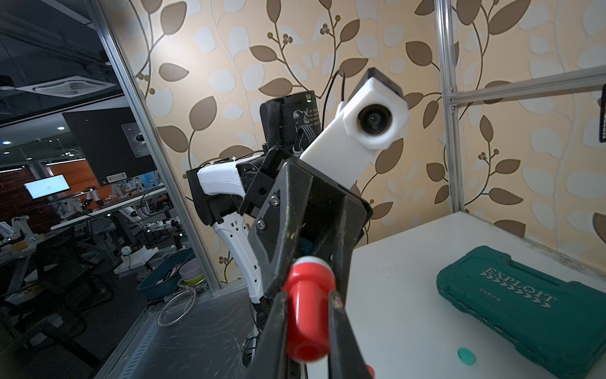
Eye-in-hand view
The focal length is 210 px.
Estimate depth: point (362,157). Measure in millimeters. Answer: 170 millimetres
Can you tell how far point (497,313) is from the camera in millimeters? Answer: 434 millimetres
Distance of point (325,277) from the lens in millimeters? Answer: 100 millimetres
